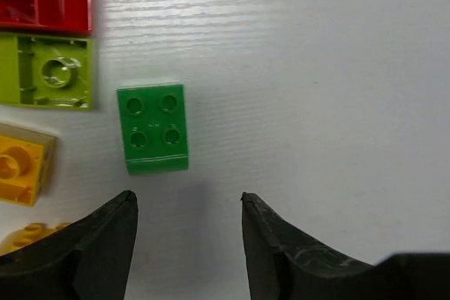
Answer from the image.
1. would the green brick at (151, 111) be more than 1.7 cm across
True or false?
true
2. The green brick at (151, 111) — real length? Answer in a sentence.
From one end to the other, the green brick at (151, 111) is roughly 4.3 cm.
